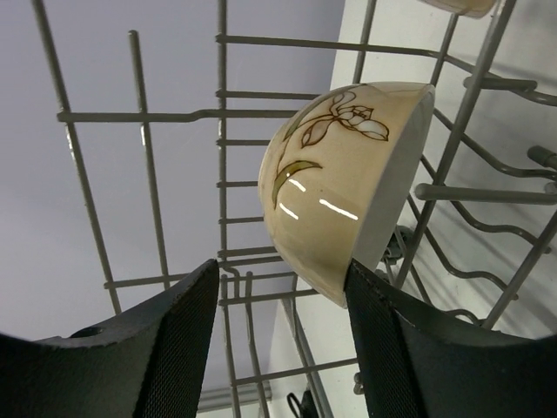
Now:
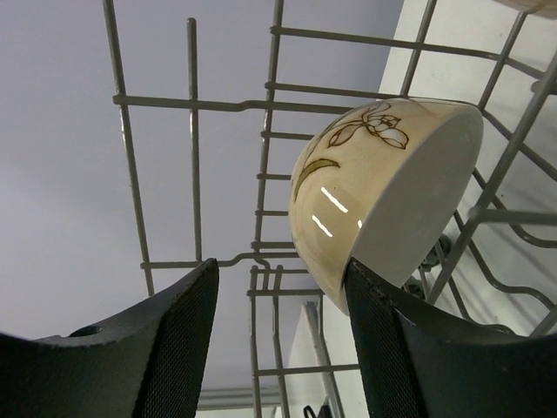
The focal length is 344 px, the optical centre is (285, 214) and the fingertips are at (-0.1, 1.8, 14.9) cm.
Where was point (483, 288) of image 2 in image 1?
[445, 276]
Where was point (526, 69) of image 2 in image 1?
[462, 64]
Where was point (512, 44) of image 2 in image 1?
[449, 42]
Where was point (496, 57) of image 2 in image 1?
[436, 55]
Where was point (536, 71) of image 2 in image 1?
[469, 66]
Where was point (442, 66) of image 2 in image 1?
[387, 66]
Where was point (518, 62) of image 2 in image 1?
[455, 58]
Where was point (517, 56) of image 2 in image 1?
[454, 53]
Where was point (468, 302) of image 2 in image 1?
[433, 290]
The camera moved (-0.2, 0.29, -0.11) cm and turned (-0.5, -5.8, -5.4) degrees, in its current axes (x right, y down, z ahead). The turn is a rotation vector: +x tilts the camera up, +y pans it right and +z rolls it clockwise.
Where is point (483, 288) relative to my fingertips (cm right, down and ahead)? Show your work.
Match in image 1: (445, 276)
Lens distortion: small
With the camera's turn undone = (445, 276) rotated by (0.5, 5.8, 5.4) degrees = (482, 293)
Parallax in y = 293 - 288 = 5 px, too small to triangulate
Depth by eye: about 22.9 cm
Right of the camera: about 13.4 cm
Down from the camera: about 5.0 cm
From the fingertips = (right, down, depth) - fingertips = (13.4, 5.0, 22.9) - (-0.1, 1.8, 14.9) = (13.5, 3.2, 8.0) cm
Between the fingers? no
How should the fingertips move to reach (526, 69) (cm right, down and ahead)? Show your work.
Match in image 1: (462, 64)
Lens distortion: small
With the camera's turn undone = (462, 64) rotated by (0.5, 5.8, 5.4) degrees = (524, 71)
Parallax in x = 524 - 526 = -2 px, too small to triangulate
Depth by eye: about 19.3 cm
Right of the camera: about 13.8 cm
Down from the camera: about -8.3 cm
From the fingertips = (right, down, depth) - fingertips = (13.8, -8.3, 19.3) - (-0.1, 1.8, 14.9) = (13.9, -10.1, 4.4) cm
Between the fingers? no
